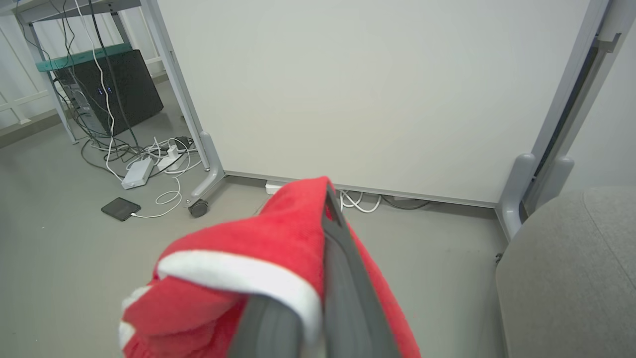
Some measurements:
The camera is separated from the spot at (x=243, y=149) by 0.853 meters.
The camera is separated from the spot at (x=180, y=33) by 0.671 meters.
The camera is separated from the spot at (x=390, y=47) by 0.528 meters.
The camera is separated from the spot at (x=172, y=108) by 2.044 meters.
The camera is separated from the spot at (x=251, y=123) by 0.774 meters.
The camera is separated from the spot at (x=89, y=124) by 1.565 meters.
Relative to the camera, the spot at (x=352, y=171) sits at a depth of 0.757 meters.
